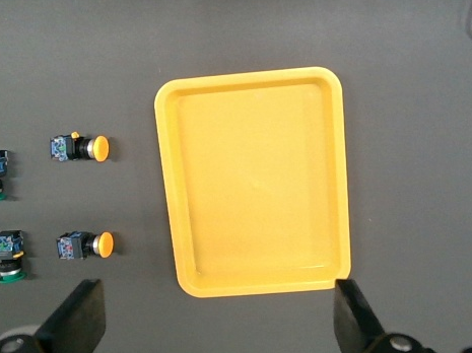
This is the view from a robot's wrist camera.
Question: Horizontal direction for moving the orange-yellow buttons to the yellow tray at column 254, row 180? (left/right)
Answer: right

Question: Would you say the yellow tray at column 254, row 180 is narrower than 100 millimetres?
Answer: no

